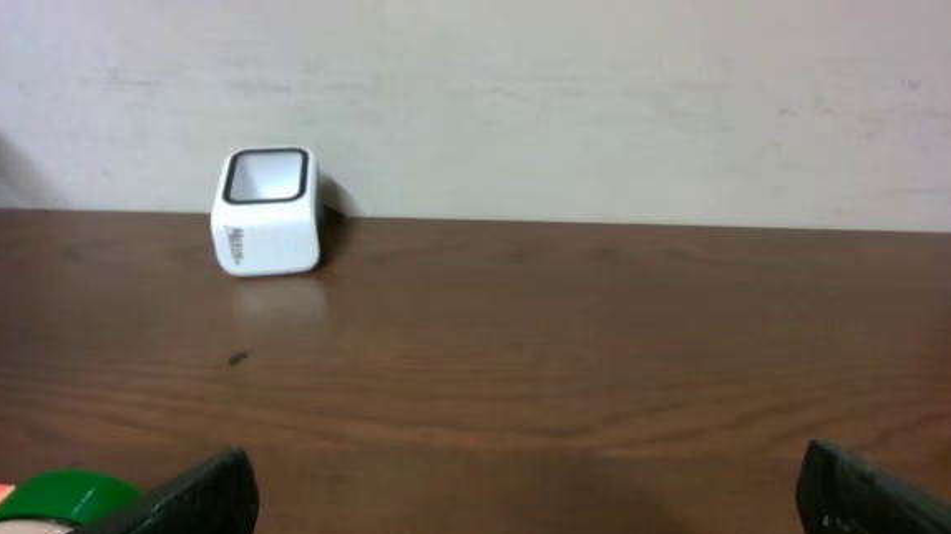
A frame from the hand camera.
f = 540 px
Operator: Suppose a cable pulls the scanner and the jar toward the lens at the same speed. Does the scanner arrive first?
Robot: no
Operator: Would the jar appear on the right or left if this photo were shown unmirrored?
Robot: left
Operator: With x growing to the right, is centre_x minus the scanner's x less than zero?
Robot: no
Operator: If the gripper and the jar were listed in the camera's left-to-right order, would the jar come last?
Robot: no
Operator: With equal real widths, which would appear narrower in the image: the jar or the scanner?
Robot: the scanner
